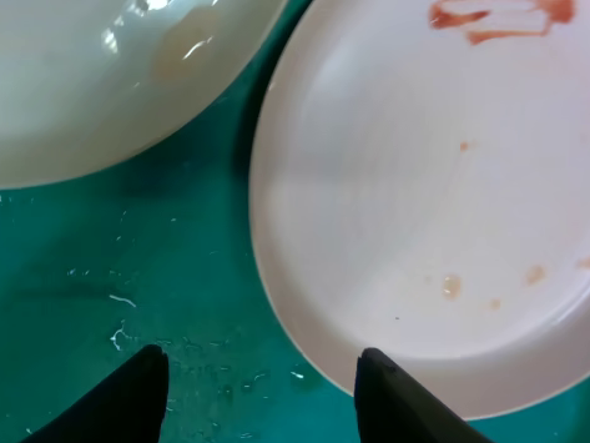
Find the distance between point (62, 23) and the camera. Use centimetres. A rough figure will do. 12
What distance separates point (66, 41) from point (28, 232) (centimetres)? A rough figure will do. 6
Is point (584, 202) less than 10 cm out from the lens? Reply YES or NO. NO
